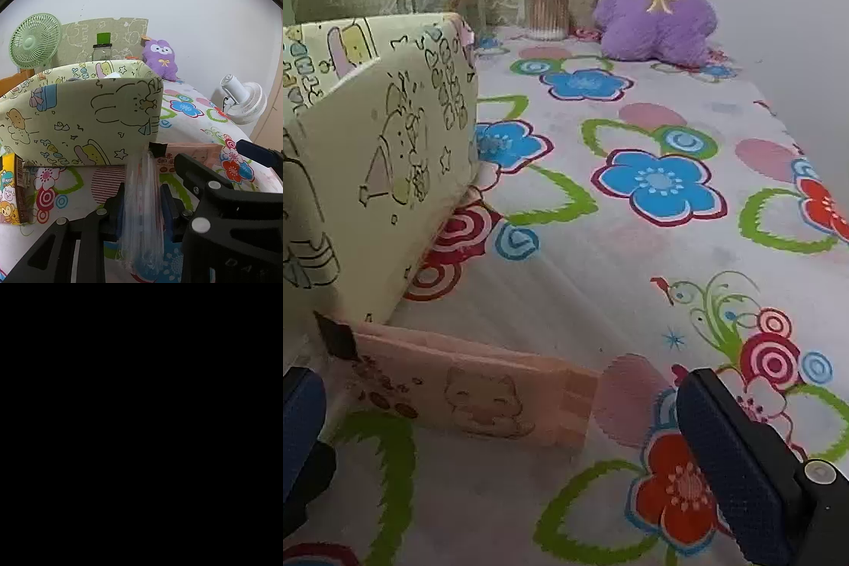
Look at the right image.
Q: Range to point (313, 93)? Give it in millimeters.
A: 231 millimeters.
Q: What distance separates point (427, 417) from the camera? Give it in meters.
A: 0.149 meters.
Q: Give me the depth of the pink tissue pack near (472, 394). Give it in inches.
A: 5.4 inches.
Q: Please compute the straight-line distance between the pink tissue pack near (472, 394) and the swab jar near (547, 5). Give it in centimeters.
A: 50.0 centimeters.
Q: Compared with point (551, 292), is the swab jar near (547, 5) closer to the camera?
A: No.
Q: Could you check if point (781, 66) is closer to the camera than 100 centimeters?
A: Yes.
